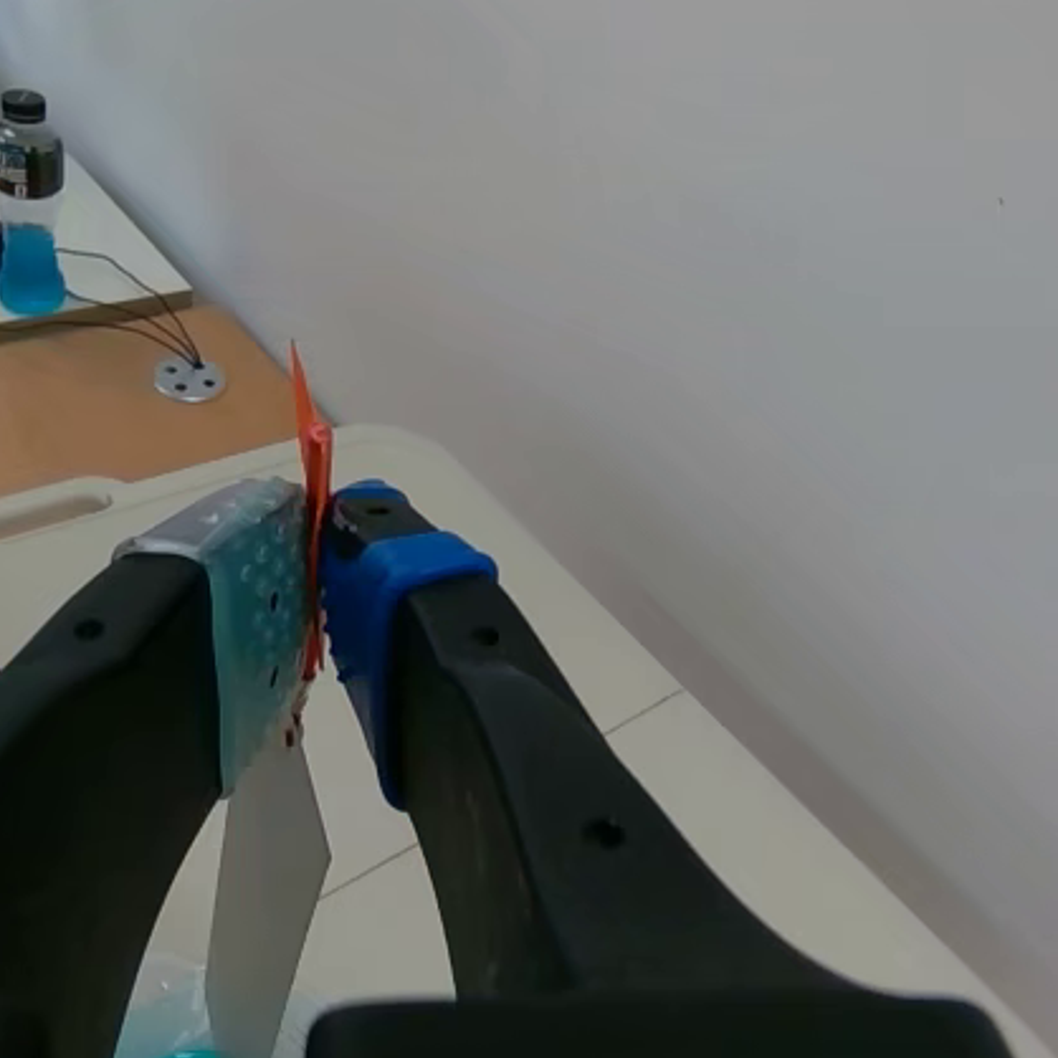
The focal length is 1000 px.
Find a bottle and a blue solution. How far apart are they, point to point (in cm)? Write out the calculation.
Bottle: pixel (24, 148), depth ≈ 91.8 cm
Blue solution: pixel (29, 274), depth ≈ 103.0 cm
Offset across the image ≈ 10.1 cm
Depth offset = 103.0 - 91.8 = 11.2 cm
Straight-line distance = sqrt(offset across the image^2 + depth offset^2) = sqrt(10.1^2 + 11.2^2) = 15.1 cm
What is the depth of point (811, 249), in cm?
57.2
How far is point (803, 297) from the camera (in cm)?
58.4
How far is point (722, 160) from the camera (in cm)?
60.0
